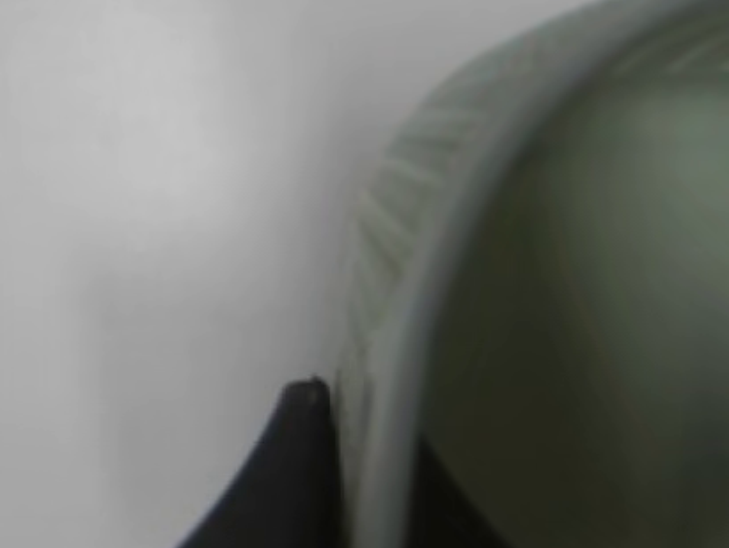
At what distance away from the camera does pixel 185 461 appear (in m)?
0.201

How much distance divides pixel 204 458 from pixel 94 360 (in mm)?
33

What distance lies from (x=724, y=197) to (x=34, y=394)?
6.10 inches

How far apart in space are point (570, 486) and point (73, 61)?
0.452ft

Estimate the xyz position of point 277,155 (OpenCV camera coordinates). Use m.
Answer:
(-0.019, -0.026, 0.190)

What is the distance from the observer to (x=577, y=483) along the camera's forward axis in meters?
0.185

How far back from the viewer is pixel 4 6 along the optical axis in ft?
0.591

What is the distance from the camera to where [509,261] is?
0.584ft

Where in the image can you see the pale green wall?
(410, 281)

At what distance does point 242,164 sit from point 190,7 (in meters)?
0.035

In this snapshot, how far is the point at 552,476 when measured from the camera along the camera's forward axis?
0.184 metres

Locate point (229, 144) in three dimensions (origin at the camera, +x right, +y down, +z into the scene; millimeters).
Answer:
(-30, -28, 189)

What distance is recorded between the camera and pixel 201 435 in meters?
0.200

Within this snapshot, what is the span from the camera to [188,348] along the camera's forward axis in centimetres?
19.6

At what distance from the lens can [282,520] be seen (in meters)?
0.086
